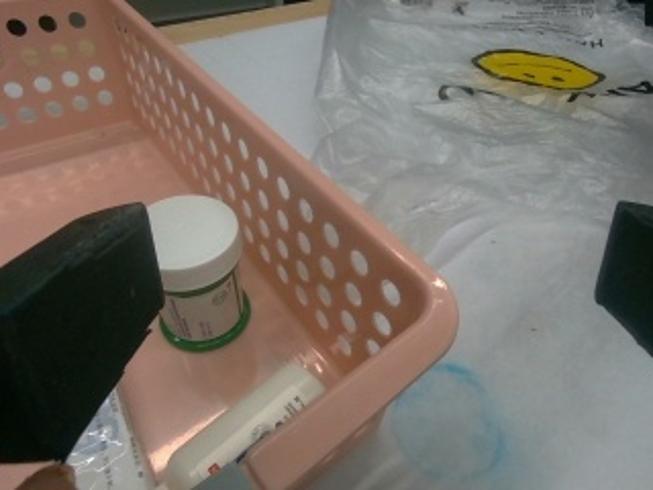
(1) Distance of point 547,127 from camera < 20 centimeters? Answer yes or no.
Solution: no
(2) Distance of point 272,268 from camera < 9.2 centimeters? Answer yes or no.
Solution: no
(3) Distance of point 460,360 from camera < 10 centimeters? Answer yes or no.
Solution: no
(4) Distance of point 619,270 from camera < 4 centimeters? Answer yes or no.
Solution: no
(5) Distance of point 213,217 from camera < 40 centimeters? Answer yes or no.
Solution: yes
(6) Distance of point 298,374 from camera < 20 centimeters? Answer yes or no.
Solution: yes
